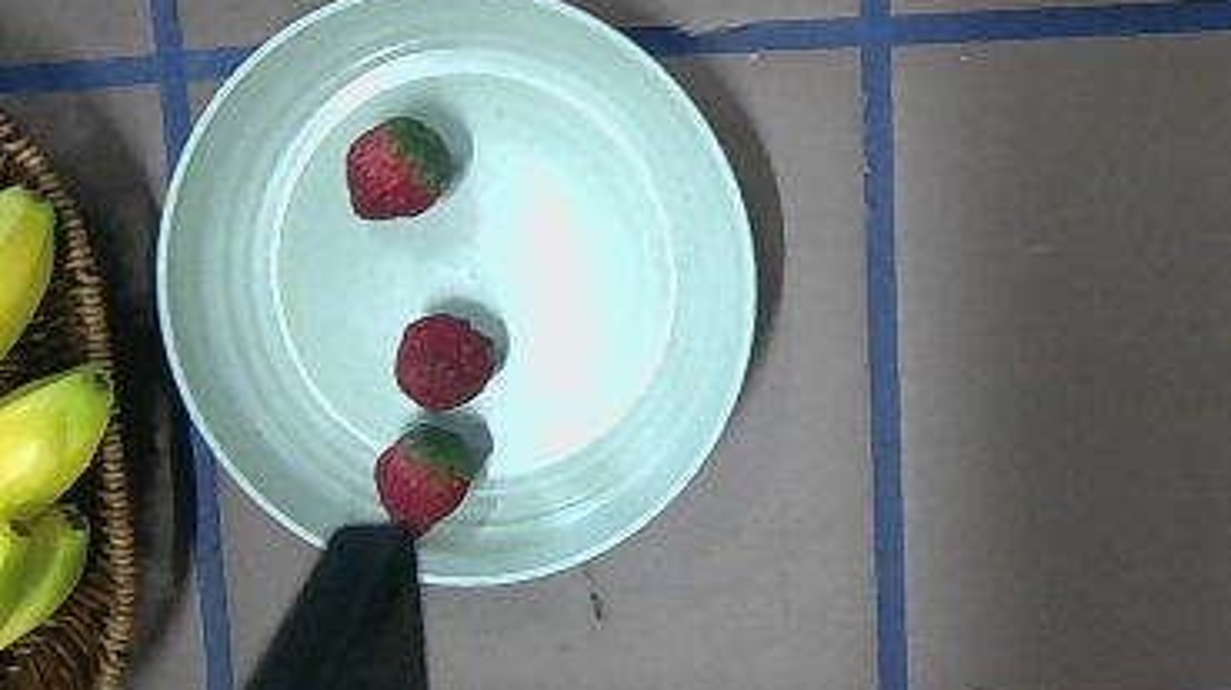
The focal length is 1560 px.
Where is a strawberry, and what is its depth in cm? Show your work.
Pixel: (395, 161)
Opposite edges: (348, 168), (448, 168)
Span in the image = 448 − 348 = 100 px
Physical span ≈ 3.1 cm
Distance from the camera = focal length × physical span / span in the image = 1560 × 3.1 / 100 = 48.4 cm
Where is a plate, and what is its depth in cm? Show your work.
Pixel: (588, 228)
Opposite edges: (170, 185), (741, 370)
Span in the image = √((741 − 170)² + (370 − 185)²) = 600 px
Physical span ≈ 19.3 cm
Distance from the camera = focal length × physical span / span in the image = 1560 × 19.3 / 600 = 50.2 cm
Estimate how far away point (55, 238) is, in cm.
48.7
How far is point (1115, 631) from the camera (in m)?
0.52
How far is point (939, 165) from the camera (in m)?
0.50
